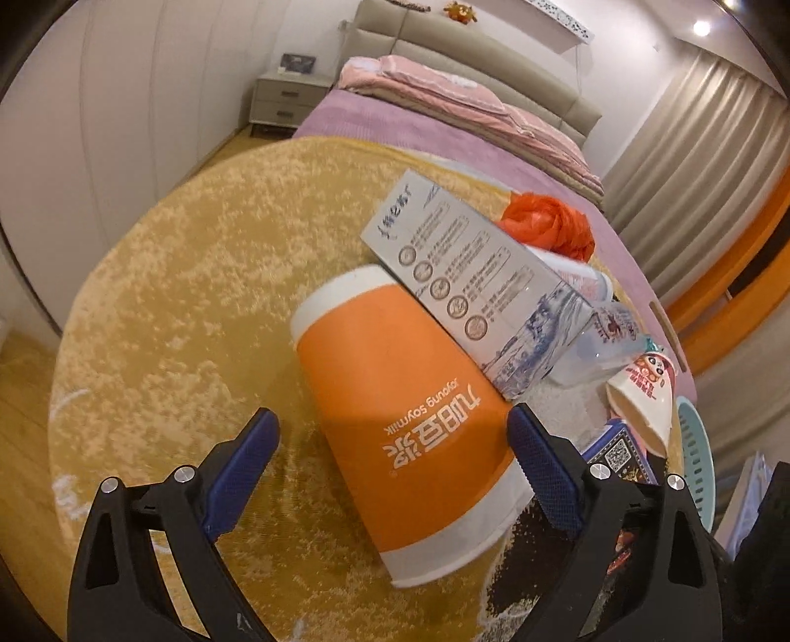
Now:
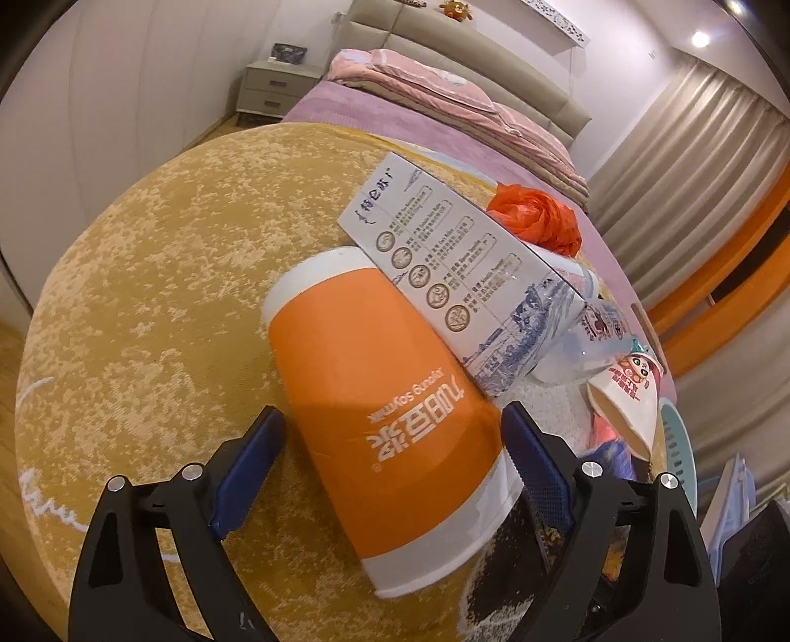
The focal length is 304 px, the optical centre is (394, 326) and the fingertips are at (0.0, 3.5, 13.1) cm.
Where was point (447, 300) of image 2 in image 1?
[466, 310]
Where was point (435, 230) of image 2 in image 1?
[454, 245]
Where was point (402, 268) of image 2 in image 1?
[424, 281]
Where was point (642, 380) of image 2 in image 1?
[658, 379]
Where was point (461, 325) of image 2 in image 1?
[480, 334]
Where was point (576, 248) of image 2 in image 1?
[590, 251]
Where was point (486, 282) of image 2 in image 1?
[501, 294]
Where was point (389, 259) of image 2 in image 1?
[411, 272]
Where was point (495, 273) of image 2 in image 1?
[509, 285]
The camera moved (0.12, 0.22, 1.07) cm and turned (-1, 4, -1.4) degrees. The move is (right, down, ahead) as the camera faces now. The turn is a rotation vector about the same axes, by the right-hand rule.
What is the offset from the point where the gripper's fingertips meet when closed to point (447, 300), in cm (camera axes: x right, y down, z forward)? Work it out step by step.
In image 1: (466, 310)
Lens distortion: small
With the camera's turn undone = (466, 310) rotated by (1, -4, 1.4) degrees = (444, 306)
Disparity in y = 306 − 300 = 6 px, too small to triangulate
Estimated depth ≈ 12.5 cm
Right of the camera = (x − centre x) × depth / focal length = (447 − 394) × 12.5 / 304 = 2.2 cm
Down from the camera = (y − centre y) × depth / focal length = (300 − 326) × 12.5 / 304 = -1.1 cm
From the fingertips = (right, down, depth) − fingertips = (2.2, -1.1, 12.5) − (0.0, 3.5, 13.1) = (2.2, -4.6, -0.6) cm
Between the fingers? no
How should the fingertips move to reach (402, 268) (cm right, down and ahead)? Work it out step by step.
In image 1: (424, 281)
Lens distortion: small
With the camera's turn undone = (424, 281) rotated by (1, -4, 1.4) degrees = (404, 276)
Disparity in y = 276 − 268 = 8 px, too small to triangulate
Estimated depth ≈ 14.1 cm
Right of the camera = (x − centre x) × depth / focal length = (402 − 394) × 14.1 / 304 = 0.4 cm
Down from the camera = (y − centre y) × depth / focal length = (268 − 326) × 14.1 / 304 = -2.7 cm
From the fingertips = (right, down, depth) − fingertips = (0.4, -2.7, 14.1) − (0.0, 3.5, 13.1) = (0.4, -6.2, 1.0) cm
Between the fingers? no
